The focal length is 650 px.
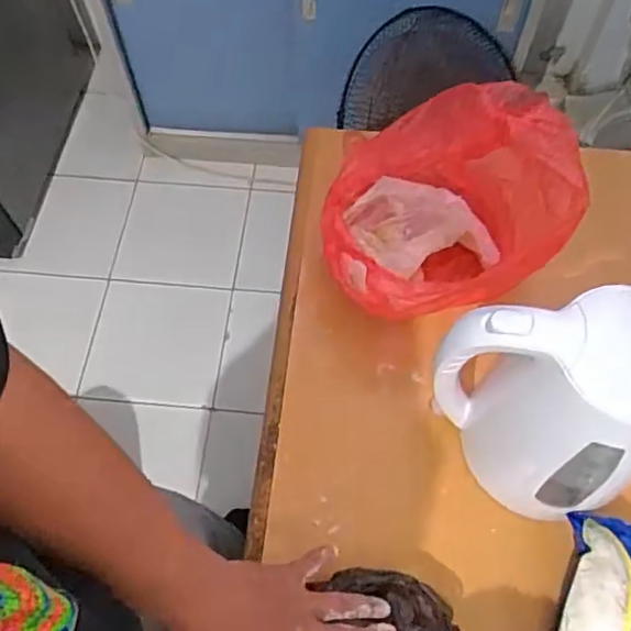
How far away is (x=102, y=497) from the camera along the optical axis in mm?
361

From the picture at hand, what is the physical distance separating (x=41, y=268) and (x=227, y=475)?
2.154 ft

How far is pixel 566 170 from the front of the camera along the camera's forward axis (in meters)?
0.551

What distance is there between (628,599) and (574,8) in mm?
1638

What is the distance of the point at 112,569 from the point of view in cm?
36.7

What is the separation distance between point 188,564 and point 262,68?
171.0 cm

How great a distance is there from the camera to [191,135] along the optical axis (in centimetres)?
164.3

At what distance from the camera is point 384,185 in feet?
2.195

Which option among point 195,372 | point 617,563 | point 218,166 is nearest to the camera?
point 617,563

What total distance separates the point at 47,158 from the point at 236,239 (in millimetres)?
520

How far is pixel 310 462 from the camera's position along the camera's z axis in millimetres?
623

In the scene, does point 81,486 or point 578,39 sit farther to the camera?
point 578,39

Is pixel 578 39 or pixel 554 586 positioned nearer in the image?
pixel 554 586

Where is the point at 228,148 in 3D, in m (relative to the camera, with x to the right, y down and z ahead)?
(-0.221, -0.421, 1.641)

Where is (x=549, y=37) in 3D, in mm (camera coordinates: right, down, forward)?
(632, -752, 1757)

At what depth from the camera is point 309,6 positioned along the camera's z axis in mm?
1280

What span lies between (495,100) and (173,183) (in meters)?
1.199

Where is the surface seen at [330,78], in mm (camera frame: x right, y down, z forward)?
(43, -681, 1865)

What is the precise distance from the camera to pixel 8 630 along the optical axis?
282 mm

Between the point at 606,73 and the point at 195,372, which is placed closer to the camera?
the point at 195,372

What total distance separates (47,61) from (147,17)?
30.2 centimetres

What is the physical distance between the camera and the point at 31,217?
162.6cm

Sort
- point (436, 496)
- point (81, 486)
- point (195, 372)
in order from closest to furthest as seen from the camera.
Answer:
point (81, 486) < point (436, 496) < point (195, 372)
